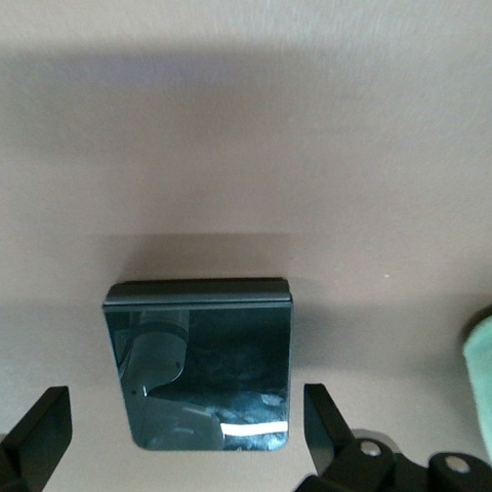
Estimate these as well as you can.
How wide is the black glossy phone from the gripper's point of view? Use centimeters.
6.8 cm
